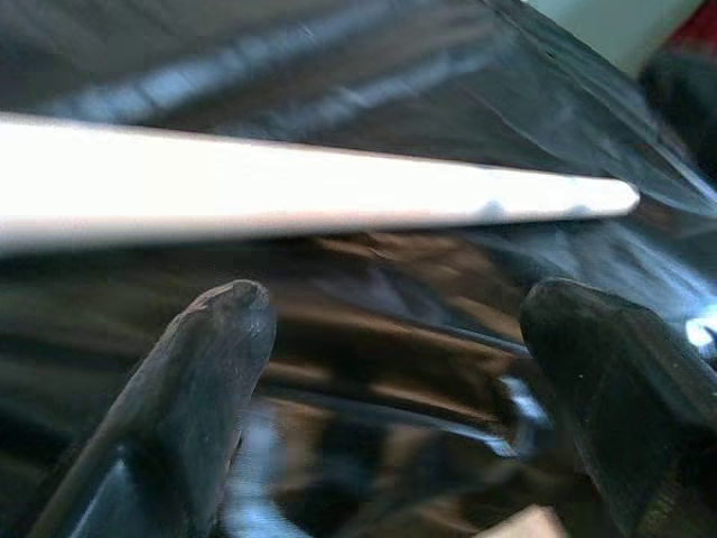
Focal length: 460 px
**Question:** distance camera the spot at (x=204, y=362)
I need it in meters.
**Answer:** 0.068

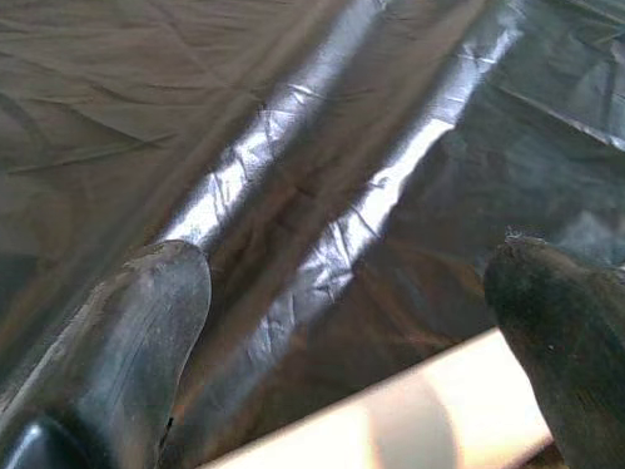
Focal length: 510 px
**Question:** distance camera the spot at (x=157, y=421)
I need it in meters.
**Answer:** 0.078

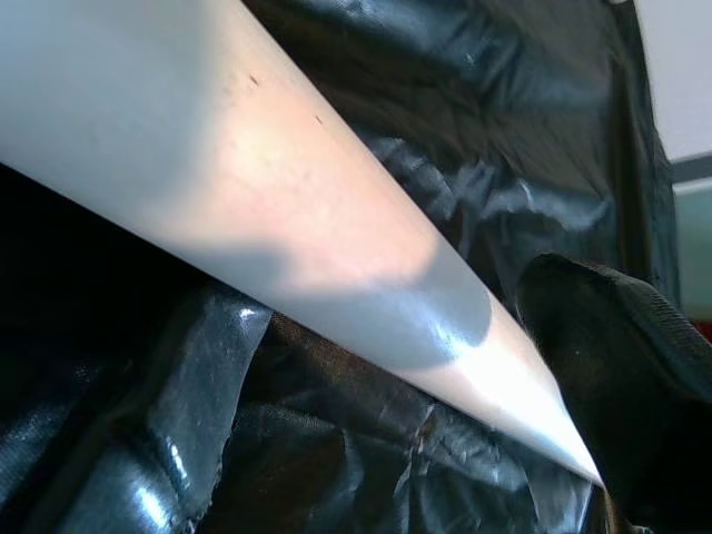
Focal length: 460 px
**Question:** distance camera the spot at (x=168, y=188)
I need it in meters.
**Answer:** 0.062

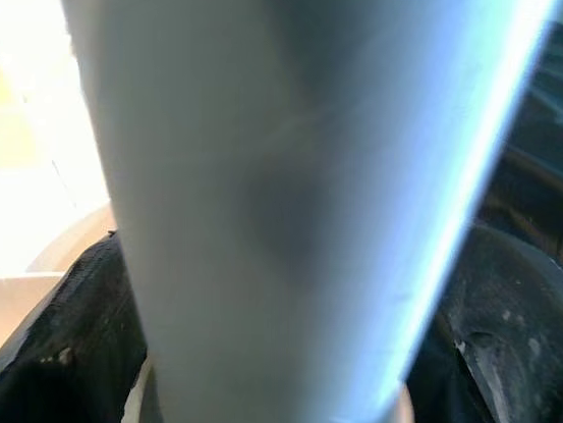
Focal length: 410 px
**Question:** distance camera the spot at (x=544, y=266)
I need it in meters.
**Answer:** 0.068

